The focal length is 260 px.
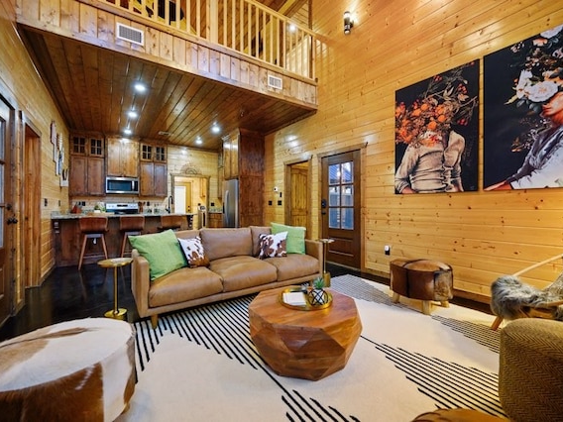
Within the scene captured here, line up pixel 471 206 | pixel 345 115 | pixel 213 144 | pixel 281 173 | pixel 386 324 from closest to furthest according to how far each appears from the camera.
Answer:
pixel 386 324 → pixel 471 206 → pixel 345 115 → pixel 281 173 → pixel 213 144

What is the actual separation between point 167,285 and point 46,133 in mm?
3575

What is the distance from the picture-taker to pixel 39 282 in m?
3.47

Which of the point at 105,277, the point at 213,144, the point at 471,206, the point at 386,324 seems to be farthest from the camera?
the point at 213,144

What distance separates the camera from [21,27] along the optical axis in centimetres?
267

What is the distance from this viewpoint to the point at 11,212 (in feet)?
8.48

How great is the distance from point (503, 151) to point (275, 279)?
2863 mm

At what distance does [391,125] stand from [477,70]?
3.69 ft

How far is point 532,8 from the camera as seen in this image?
8.48 feet

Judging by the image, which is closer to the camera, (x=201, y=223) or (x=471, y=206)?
(x=471, y=206)

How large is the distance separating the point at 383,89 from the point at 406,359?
3653 mm

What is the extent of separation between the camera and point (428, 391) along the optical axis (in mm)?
1543

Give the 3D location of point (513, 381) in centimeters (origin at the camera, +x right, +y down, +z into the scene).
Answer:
(116, 85, 128)

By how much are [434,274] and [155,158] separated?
24.2ft

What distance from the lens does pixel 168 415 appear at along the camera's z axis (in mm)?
1368

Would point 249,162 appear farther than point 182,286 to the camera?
Yes

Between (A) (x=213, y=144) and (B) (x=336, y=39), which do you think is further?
(A) (x=213, y=144)

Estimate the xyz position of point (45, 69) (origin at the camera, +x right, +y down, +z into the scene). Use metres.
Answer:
(-3.25, -1.94, 3.52)

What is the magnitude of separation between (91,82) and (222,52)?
2036mm

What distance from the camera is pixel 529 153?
102 inches

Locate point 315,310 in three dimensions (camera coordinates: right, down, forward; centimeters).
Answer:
(24, 69, 179)

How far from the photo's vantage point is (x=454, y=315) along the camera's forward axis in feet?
8.54

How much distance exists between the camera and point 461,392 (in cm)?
153
